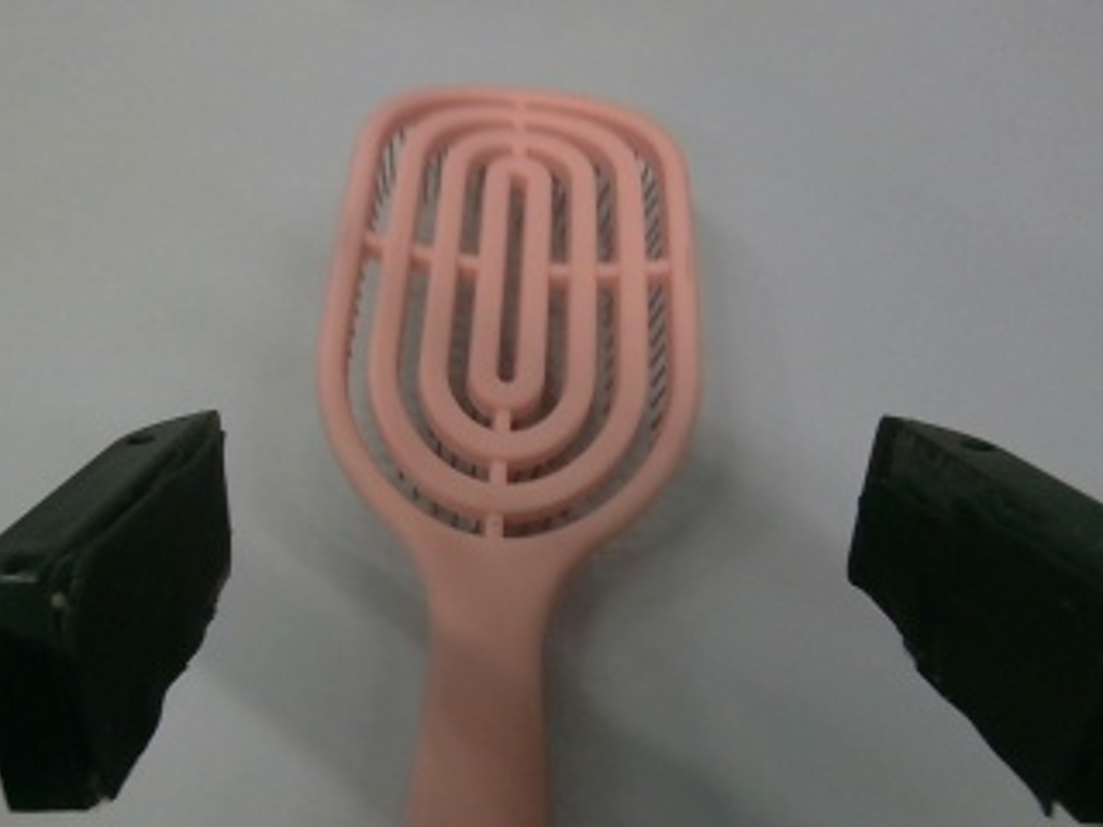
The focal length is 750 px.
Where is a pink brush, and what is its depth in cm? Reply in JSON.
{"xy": [508, 353], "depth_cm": 15.2}
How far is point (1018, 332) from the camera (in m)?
0.182
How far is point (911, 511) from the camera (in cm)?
8.0
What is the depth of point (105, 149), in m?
0.207
